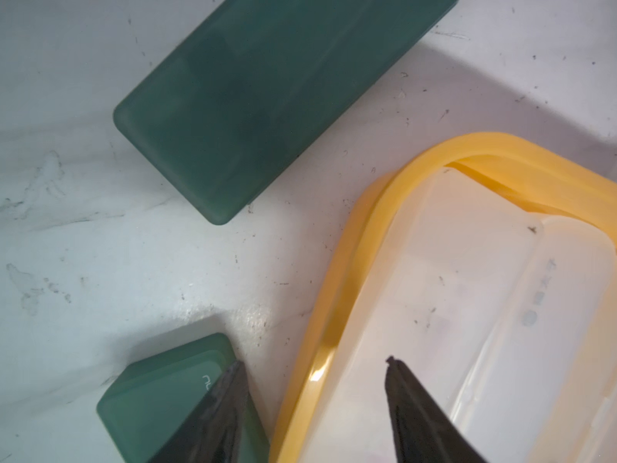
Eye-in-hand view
**Question:** Distance to the spot at pixel (151, 184) exceeds distance to the spot at pixel (152, 126) by how much? No need to be exact.
**Answer:** 29 mm

**Question:** Give me the range from the camera to the spot at pixel (190, 62). No need to be exact.
**Answer:** 117 mm

**Question:** Work out how far the spot at pixel (615, 18) is from the camera's viewpoint. No need to be exact.
**Answer:** 160 mm

**Question:** the spot at pixel (43, 23) further than 300 mm from cam
True or false?
**Answer:** False

